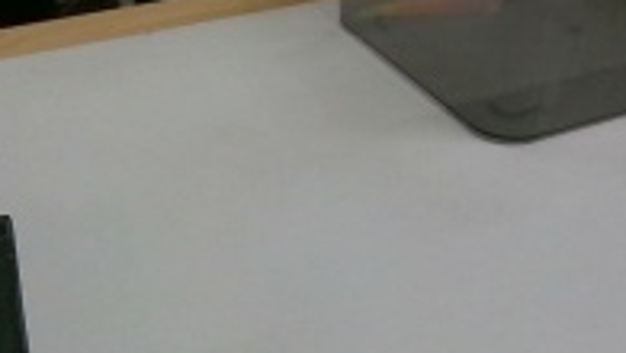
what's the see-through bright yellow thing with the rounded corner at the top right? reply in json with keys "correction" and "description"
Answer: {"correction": "it's dark grey, not bright yellow", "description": "a see-through, smoky grey panel or container with a rounded corner"}
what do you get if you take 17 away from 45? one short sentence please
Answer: 45 minus 17 is 28.
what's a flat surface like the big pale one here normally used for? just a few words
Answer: putting things on
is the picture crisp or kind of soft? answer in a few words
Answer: soft and a bit blurry
Give the depth of the surface at (x=454, y=75) relative to the camera. (Unit: cm) No need to be exact.
Answer: About 32 centimeters.
